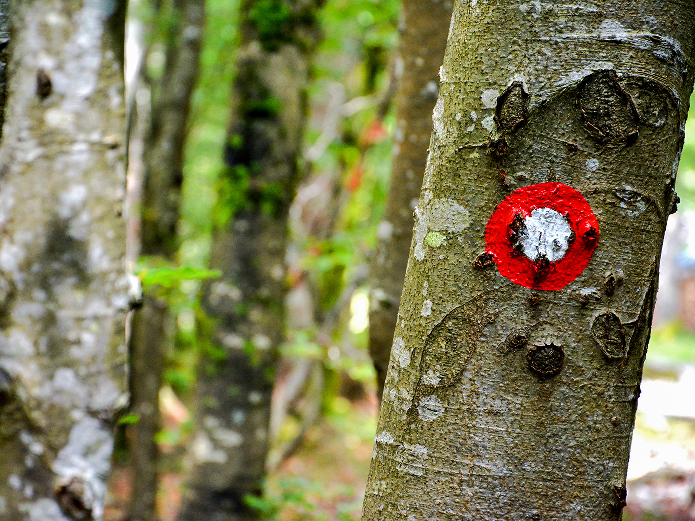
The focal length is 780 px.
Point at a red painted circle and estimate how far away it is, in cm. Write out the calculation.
Pixel: (524, 263)
Opposite edges: (493, 258), (592, 212)
Size in pixels = sqrt((592 - 493)^2 + (258 - 212)^2) = 109 px
True size ≈ 9.3 cm
Depth = focal length * true size / size in pixels = 780 * 9.3 / 109 = 66.6 cm
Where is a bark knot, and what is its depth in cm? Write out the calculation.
Pixel: (607, 108)
Opposite edges: (589, 74), (627, 142)
Size in pixels = sqrt((627 - 589)^2 + (142 - 74)^2) = 78 px
True size ≈ 6.6 cm
Depth = focal length * true size / size in pixels = 780 * 6.6 / 78 = 66.0 cm
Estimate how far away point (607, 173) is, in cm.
66.2
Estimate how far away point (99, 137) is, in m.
0.990
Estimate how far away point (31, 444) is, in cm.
96.4
